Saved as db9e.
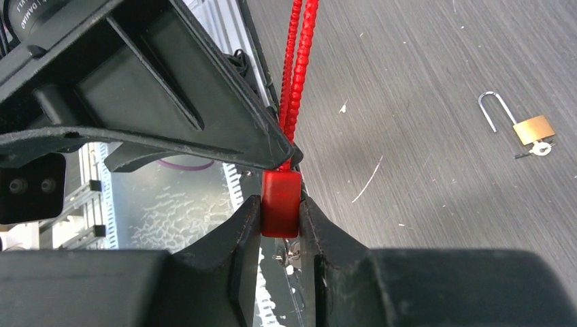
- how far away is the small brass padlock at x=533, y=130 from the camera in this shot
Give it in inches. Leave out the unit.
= 12.9
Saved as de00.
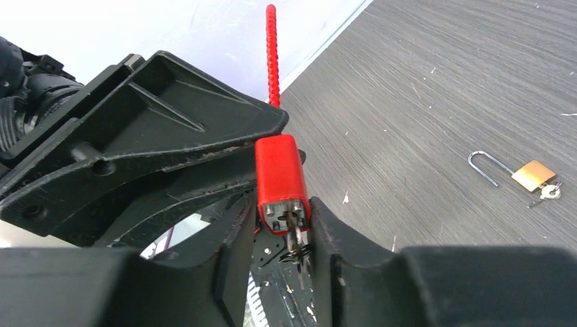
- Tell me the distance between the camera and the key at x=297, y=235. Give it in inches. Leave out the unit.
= 4.5
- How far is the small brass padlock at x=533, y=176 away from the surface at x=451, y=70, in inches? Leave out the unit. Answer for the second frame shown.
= 7.8
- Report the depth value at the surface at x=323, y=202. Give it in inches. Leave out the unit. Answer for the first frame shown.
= 17.6
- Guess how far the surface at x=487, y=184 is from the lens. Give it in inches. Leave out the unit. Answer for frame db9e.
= 13.8
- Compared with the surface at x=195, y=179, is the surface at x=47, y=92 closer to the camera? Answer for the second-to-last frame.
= yes
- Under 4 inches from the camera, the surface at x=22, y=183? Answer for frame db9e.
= no
